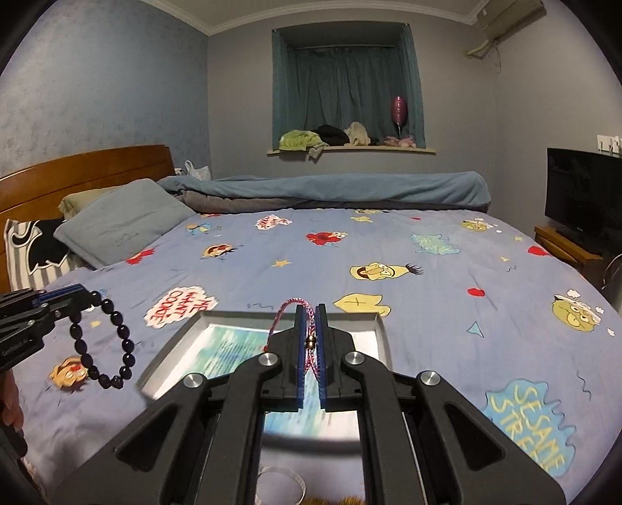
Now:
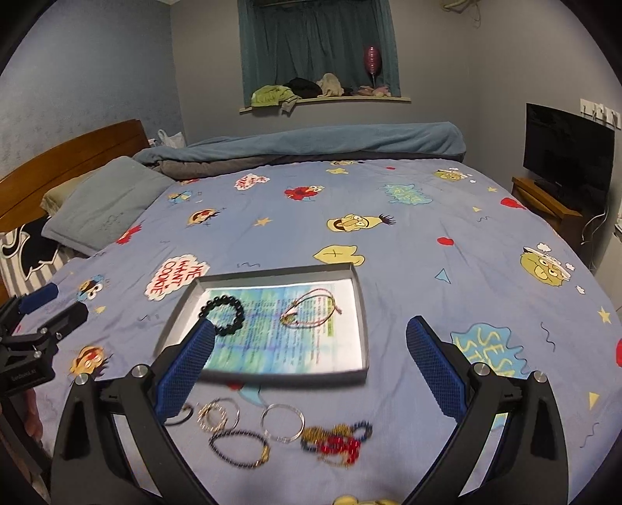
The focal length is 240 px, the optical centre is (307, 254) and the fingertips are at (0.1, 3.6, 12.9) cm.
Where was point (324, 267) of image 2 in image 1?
[345, 315]
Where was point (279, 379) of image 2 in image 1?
[282, 439]
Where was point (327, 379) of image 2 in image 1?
[341, 445]
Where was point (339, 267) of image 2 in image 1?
[363, 317]
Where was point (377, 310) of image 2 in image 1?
[404, 365]
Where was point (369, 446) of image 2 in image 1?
out of view
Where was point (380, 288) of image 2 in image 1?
[407, 340]
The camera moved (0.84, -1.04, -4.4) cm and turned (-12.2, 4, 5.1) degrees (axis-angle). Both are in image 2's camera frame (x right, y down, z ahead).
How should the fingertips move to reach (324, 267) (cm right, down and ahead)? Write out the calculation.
Same point in image 1: (345, 315)
Lens distortion: small
Without the rotation = (345, 315) rotated by (12.2, -4, -5.1) degrees = (330, 260)
Parallax in y = 260 - 267 = -7 px, too small to triangulate
Depth by eye ≈ 38.8 cm
Right of the camera ≈ 2.6 cm
Down from the camera ≈ 2.0 cm
Offset = (right, down, depth) - fingertips = (2.6, 2.0, 38.8) - (0.1, 3.6, 12.9) = (2.5, -1.6, 25.9) cm
Would closing now pinch that exact spot? no
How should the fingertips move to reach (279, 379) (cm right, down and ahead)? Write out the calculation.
Same point in image 1: (282, 439)
Lens distortion: too large to triangulate
Depth by eye ≈ 24.4 cm
Right of the camera ≈ -3.2 cm
Down from the camera ≈ 14.2 cm
Offset = (right, down, depth) - fingertips = (-3.2, 14.2, 24.4) - (0.1, 3.6, 12.9) = (-3.3, 10.6, 11.5) cm
Would closing now pinch that exact spot? no
